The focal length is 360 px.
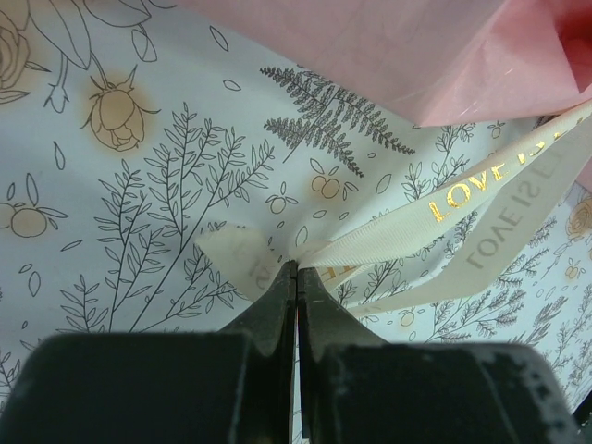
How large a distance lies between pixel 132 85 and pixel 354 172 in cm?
9.1

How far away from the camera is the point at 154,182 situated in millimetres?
128

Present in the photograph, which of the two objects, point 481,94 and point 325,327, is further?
point 481,94

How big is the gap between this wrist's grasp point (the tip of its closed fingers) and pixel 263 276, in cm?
1.5

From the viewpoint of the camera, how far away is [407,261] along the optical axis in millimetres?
187

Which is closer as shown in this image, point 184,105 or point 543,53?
point 184,105

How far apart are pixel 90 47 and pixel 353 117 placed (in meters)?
0.095

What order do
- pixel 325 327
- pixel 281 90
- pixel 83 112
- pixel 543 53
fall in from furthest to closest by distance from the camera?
pixel 543 53 → pixel 281 90 → pixel 83 112 → pixel 325 327

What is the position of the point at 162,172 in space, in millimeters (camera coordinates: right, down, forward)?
(-49, -18, 128)

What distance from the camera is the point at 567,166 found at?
0.176 metres

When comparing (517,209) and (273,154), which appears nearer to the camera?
(273,154)

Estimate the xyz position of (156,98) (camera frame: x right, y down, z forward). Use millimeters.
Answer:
(-48, -41, 120)

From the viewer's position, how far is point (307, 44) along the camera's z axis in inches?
5.06

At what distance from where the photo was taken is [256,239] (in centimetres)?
15.0

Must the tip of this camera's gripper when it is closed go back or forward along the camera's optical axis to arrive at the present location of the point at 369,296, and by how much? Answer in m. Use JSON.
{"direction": "forward", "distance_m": 0.035}

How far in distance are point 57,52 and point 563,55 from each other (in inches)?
7.76

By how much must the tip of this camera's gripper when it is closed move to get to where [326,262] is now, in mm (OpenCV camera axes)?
(11, -5, -12)

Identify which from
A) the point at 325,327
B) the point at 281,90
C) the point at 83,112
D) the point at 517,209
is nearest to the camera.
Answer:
the point at 325,327

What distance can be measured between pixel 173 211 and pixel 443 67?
120 millimetres

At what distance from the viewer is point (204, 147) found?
13.1 cm

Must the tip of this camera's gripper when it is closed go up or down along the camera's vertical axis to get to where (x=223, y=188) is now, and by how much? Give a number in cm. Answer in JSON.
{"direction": "up", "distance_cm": 3.3}

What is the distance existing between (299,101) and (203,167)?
4.4cm

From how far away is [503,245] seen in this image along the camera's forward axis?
0.189m

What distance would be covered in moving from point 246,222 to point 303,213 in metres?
0.025

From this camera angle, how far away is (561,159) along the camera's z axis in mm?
177

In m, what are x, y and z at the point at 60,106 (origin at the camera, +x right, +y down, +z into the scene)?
(-0.074, -0.036, 0.111)

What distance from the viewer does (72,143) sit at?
0.115m
